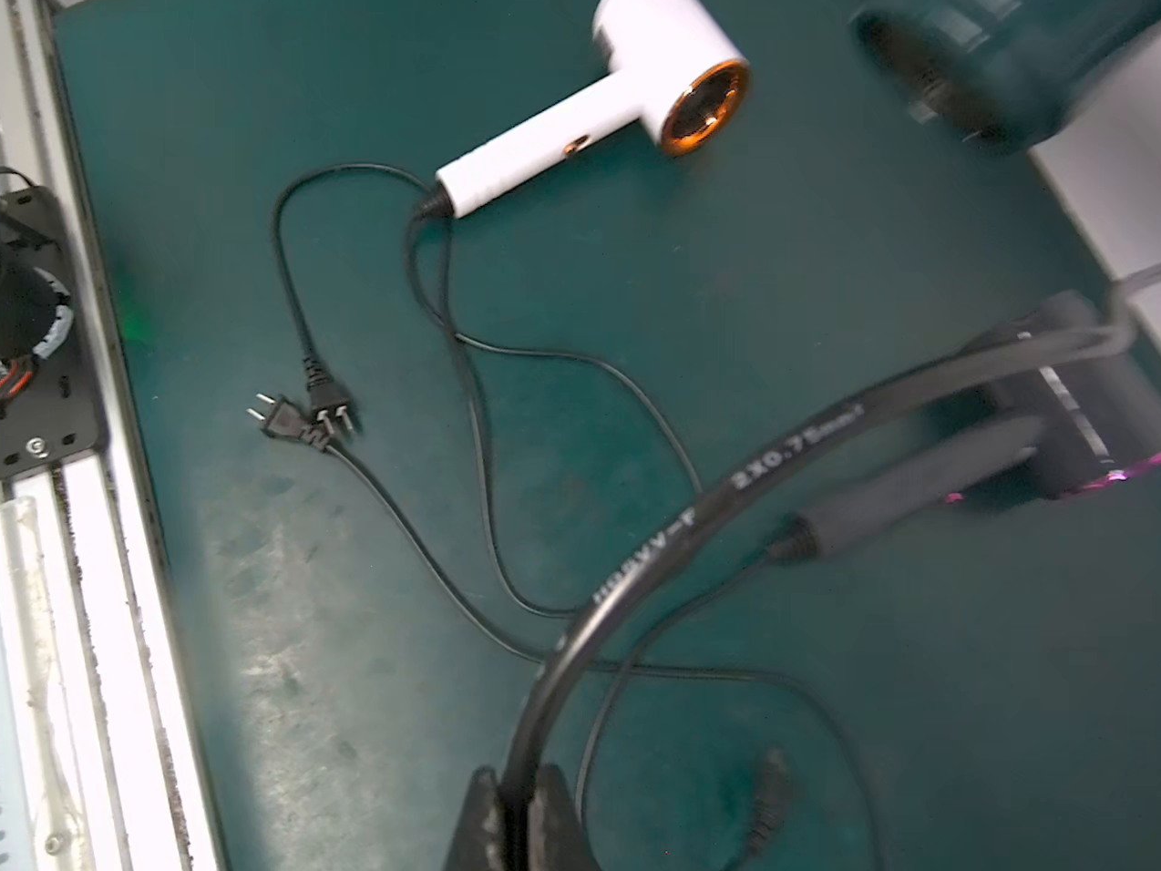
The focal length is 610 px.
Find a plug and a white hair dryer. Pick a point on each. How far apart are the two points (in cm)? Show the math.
Plug: at (331, 399), depth ≈ 41.1 cm
White hair dryer: at (677, 66), depth ≈ 43.6 cm
Offset in the image plane ≈ 32.5 cm
Depth offset = 43.6 − 41.1 = 2.5 cm
Straight-line distance = √(offset in the image plane² + depth offset²) = √(32.5² + 2.5²) = 32.6 cm
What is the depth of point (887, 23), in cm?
18.1
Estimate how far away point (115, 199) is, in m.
0.47
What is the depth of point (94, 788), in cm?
35.0
